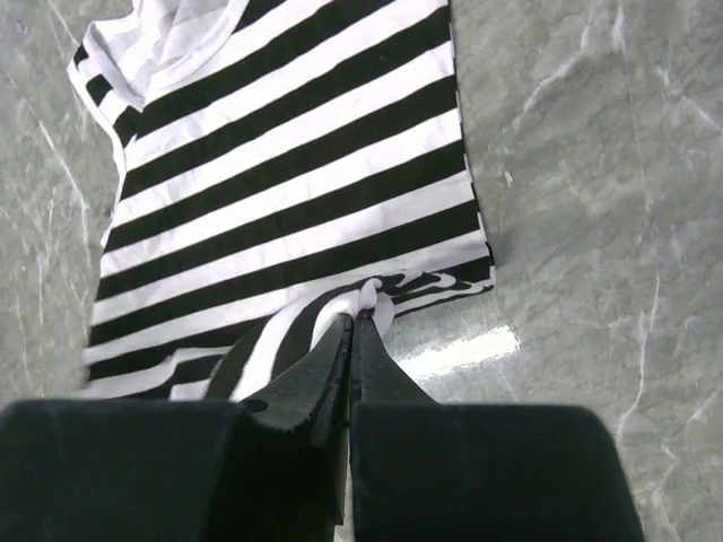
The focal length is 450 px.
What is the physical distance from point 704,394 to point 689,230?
0.309 feet

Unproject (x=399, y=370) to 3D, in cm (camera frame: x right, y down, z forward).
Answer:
(0.6, 2.2, 9.5)

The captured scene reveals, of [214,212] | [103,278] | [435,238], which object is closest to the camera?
[435,238]

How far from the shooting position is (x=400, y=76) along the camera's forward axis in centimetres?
28.2

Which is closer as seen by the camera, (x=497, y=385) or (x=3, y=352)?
(x=497, y=385)

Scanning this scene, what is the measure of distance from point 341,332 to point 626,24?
0.229 metres

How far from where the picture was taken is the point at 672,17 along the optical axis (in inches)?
8.70

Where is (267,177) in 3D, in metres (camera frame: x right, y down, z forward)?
(-0.079, -0.070, 0.339)

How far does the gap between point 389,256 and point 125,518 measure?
0.284 meters

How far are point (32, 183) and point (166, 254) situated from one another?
0.201 meters

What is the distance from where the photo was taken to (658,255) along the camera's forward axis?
244 mm

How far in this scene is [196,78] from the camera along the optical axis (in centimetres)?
34.7

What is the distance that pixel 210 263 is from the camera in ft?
1.247

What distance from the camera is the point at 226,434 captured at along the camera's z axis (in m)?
0.033

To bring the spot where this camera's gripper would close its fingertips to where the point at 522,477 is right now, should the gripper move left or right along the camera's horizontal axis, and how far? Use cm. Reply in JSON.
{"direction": "right", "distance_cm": 1.6}

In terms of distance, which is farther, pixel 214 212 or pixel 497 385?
pixel 214 212

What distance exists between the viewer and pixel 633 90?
0.234 m

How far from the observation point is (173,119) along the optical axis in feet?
1.196

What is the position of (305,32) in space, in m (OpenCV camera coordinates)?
(-0.045, -0.162, 0.302)

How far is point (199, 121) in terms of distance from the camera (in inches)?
13.94

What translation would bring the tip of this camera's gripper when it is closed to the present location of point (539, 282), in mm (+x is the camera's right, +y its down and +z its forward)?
(109, -10, 124)

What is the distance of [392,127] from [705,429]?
0.259m

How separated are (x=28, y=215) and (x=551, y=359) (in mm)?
538

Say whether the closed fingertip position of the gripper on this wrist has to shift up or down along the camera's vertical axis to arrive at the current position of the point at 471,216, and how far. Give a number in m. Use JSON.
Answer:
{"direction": "up", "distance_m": 0.052}

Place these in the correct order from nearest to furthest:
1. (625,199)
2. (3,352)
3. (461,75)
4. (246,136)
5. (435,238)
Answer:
(625,199) < (461,75) < (435,238) < (246,136) < (3,352)

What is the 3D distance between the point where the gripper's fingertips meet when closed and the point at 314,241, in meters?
0.191

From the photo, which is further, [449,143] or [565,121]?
[449,143]
